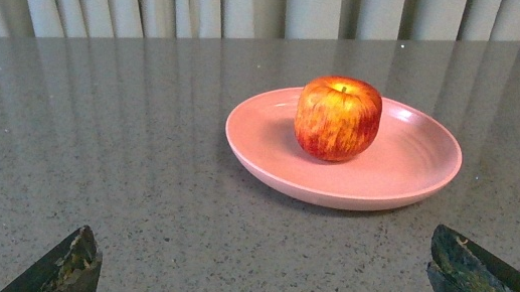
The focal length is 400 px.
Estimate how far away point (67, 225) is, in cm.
28.0
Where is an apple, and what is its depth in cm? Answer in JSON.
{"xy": [338, 118], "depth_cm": 30.7}
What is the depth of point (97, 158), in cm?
35.8
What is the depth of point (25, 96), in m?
0.488
